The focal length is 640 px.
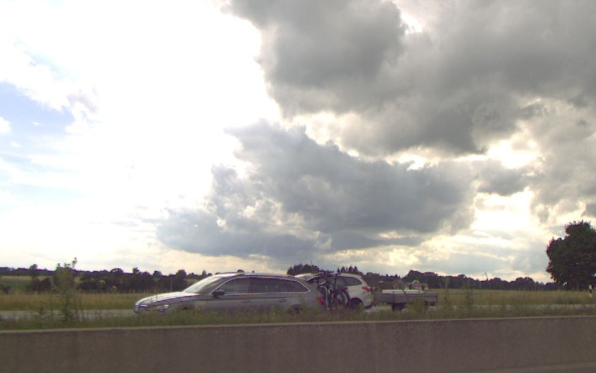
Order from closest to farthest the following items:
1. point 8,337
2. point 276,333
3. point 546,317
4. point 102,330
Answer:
point 8,337 < point 102,330 < point 276,333 < point 546,317

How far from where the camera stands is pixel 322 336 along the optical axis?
6.61 metres

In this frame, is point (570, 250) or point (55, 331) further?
point (570, 250)

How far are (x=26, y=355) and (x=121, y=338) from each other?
0.79 metres

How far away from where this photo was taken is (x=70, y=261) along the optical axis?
6431 millimetres

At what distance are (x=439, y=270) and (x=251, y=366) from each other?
3.33 meters

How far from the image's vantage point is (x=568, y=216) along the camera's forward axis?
5922 centimetres

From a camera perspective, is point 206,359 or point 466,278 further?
point 466,278

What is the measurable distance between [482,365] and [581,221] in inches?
2195

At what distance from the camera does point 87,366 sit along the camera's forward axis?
5365 millimetres

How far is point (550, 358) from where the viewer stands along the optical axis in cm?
826

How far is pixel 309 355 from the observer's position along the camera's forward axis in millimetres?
6444

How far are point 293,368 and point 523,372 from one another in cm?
329

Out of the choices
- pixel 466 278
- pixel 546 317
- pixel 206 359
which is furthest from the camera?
pixel 466 278

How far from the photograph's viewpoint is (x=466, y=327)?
25.0 feet

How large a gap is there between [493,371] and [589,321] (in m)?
2.11

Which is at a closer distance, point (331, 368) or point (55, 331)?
point (55, 331)

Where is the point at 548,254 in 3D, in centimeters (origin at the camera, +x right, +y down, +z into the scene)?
(2299, 600, 5841)

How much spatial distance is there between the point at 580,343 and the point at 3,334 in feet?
23.9

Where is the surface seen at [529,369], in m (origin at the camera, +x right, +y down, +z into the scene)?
(2.95, 2.23, 7.95)

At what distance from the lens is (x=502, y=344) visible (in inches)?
309

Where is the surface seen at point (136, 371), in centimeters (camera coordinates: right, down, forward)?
(-144, 158, 558)

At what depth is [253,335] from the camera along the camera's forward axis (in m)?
6.19
